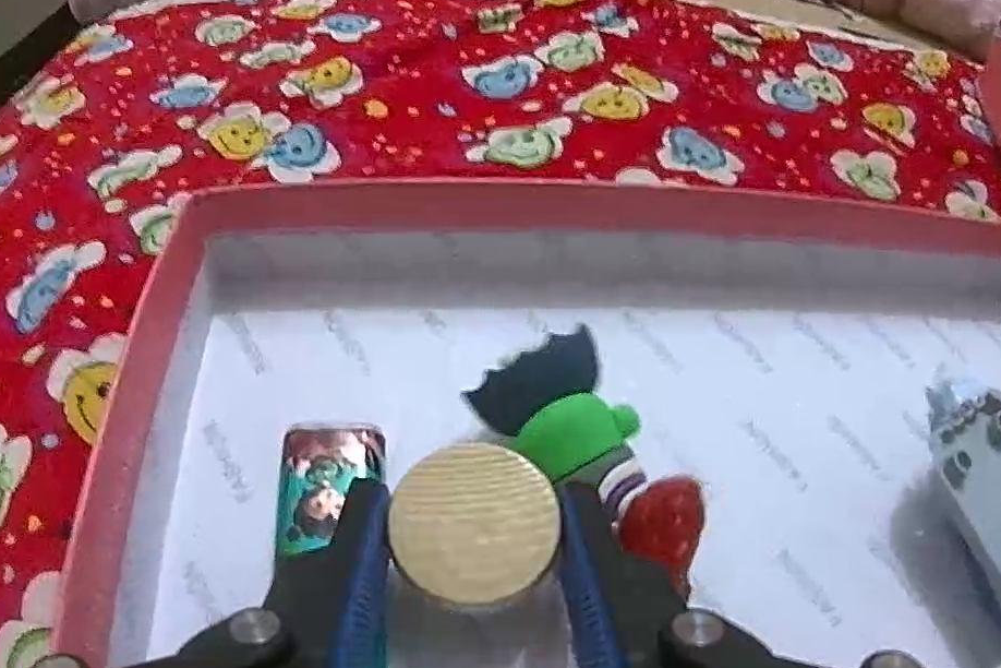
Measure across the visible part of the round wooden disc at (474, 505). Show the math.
Actual size ≈ 2.9 cm
Edge pixels: (474, 443), (474, 606)
Size in pixels = 606 − 443 = 163 px
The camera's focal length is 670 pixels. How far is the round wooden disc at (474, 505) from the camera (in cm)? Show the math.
Distance from the camera = focal length × actual size / size in pixels = 670 × 2.9 / 163 = 11.9 cm
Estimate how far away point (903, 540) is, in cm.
13.7
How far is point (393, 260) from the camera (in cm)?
17.3
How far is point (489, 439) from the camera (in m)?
0.153
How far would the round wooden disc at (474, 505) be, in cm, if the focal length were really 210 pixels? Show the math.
Distance from the camera = focal length × actual size / size in pixels = 210 × 2.9 / 163 = 3.7 cm
